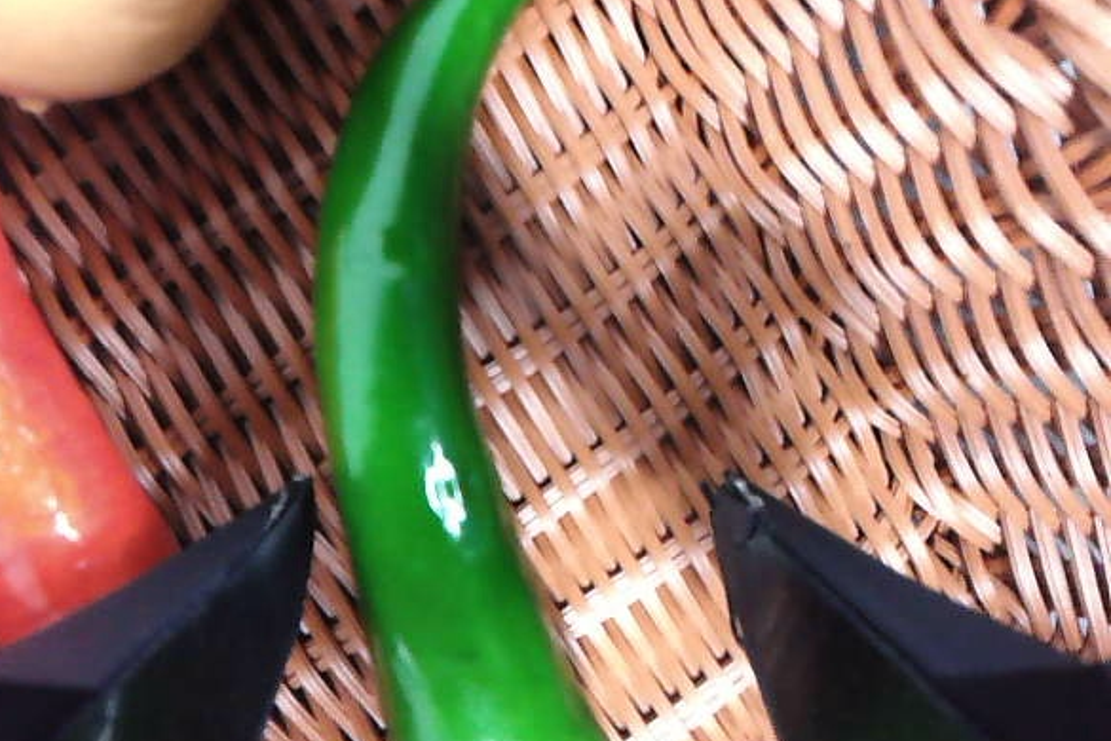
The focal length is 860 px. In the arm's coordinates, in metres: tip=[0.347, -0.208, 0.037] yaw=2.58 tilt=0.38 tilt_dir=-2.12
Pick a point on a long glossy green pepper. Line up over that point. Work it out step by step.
Long glossy green pepper: at (405, 424)
Where the gripper would land: (516, 504)
Offset right in the picture ≈ -0.016 m
Offset up in the picture ≈ 0.014 m
Picture right, in the arm's axes = (cos(yaw), sin(yaw)) = (cos(2.58), sin(2.58)) = (-0.846, 0.533)
Picture up, in the arm's axes = (-sin(yaw), cos(yaw)) = (-0.533, -0.846)
Move = offset right * picture right + offset up * picture up = -0.016 * (-0.846, 0.533) + 0.014 * (-0.533, -0.846) = (0.006, -0.020) m
Goal = tip + move = (0.347, -0.208) + (0.006, -0.020) = (0.353, -0.228) m
Length of the move = sqrt(0.006^2 + (-0.020)^2) = 0.021 m
Lined up already (within 0.02 m)? 0.021 >= 0.02, so no
